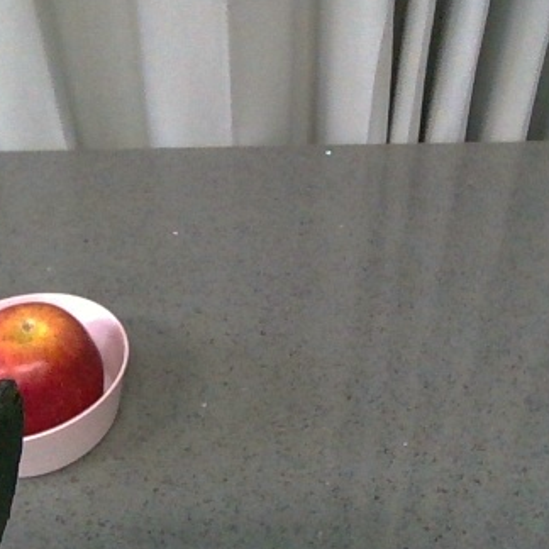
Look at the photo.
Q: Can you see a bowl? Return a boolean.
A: True
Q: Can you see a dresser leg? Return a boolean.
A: False
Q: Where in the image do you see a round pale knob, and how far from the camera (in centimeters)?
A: I don't see the round pale knob anywhere in the frame.
